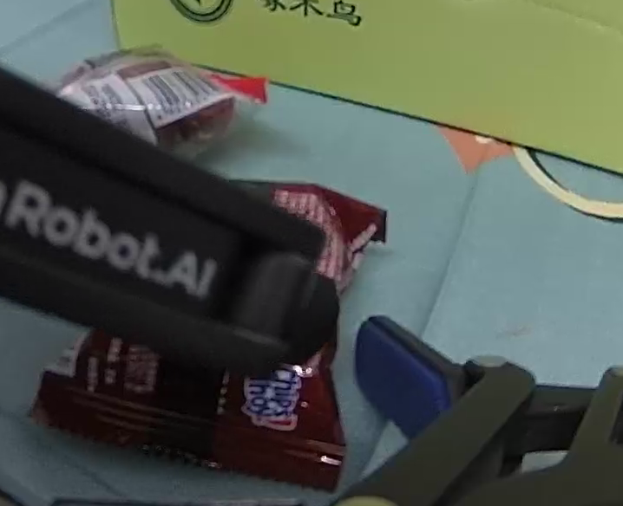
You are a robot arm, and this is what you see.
pixel of the box: [421, 17]
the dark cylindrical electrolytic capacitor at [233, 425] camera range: not in this picture
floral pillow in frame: false
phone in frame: false
